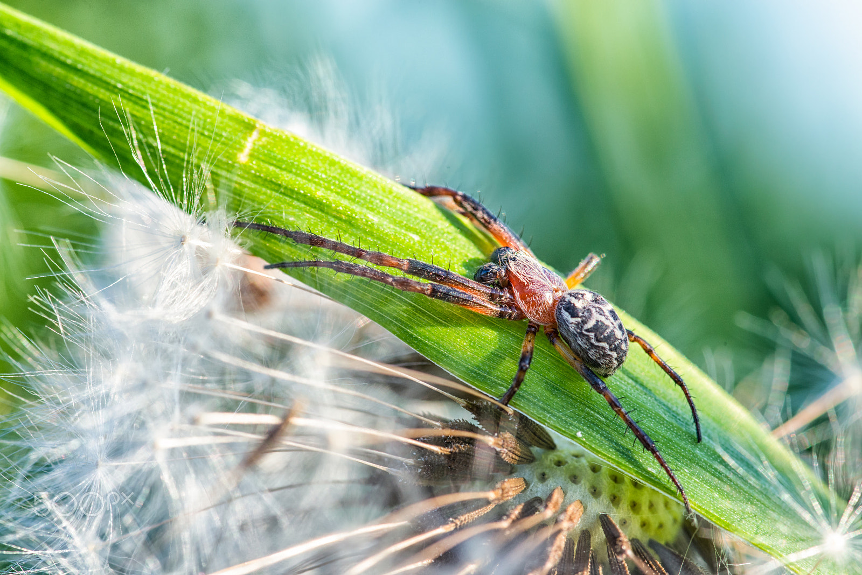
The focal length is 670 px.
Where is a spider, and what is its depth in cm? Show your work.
Location: (516, 303)
Edges: (234, 224), (692, 399)
Size in the image = √((692 - 234)² + (399 - 224)²) = 490 px
Real size ≈ 2.0 cm
Distance = focal length × real size / size in the image = 670 × 2.0 / 490 = 2.7 cm
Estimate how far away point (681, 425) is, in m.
0.023
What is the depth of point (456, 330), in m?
0.023
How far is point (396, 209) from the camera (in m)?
0.024
